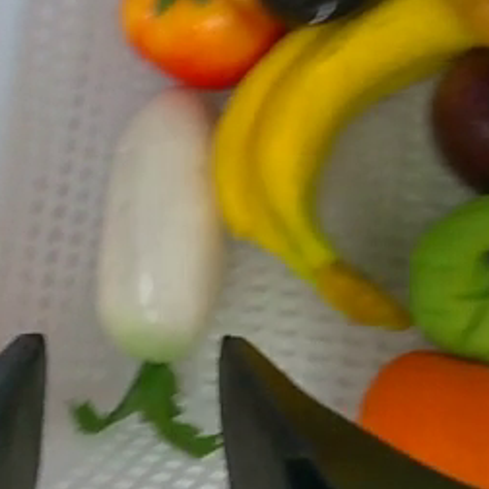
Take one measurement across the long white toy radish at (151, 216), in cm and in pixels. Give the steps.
Real size ≈ 14.8 cm
Edge pixels: (146, 420), (154, 98)
Size in the image = √((154 - 146)² + (420 - 98)²) = 322 px
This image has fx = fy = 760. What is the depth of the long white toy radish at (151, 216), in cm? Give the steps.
Depth = focal length × real size / size in the image = 760 × 14.8 / 322 = 34.9 cm
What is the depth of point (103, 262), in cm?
34.4
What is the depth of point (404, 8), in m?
0.279
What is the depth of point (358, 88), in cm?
28.9
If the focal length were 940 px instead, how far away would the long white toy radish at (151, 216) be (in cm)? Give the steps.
Depth = focal length × real size / size in the image = 940 × 14.8 / 322 = 43.2 cm
